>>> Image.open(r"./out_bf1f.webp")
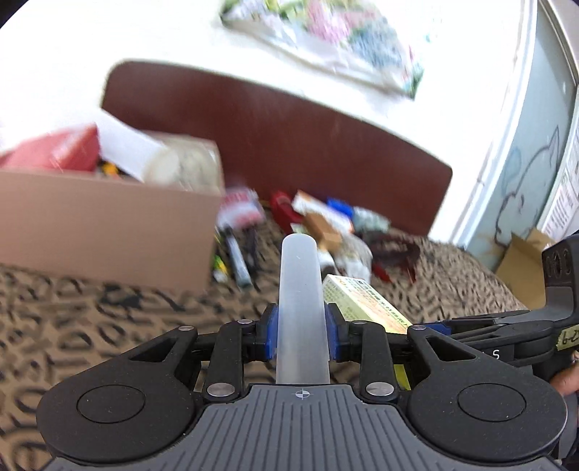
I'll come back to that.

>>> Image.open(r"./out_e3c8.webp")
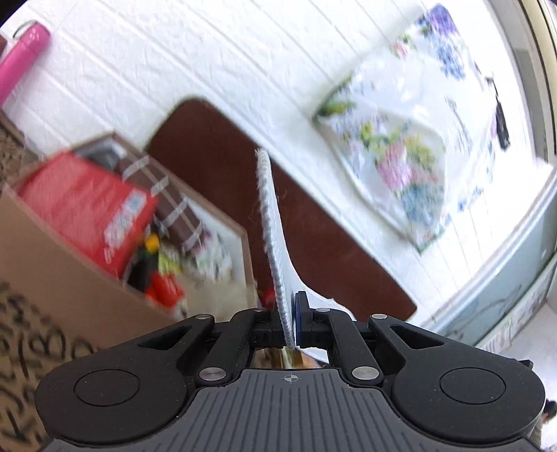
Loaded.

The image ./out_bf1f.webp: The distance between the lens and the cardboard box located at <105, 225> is 204 millimeters.
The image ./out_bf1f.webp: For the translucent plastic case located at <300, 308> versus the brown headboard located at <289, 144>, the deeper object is the brown headboard.
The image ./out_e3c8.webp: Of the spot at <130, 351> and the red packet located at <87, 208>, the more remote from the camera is the red packet located at <87, 208>.
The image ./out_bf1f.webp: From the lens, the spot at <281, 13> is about 339 millimeters away.
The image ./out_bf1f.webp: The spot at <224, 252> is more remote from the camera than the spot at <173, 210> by 134 millimeters.
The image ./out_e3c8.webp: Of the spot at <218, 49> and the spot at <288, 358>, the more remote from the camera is the spot at <288, 358>.
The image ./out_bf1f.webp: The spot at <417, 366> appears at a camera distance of 78 millimeters.
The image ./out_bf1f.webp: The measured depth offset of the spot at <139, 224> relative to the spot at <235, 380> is 152 millimeters.
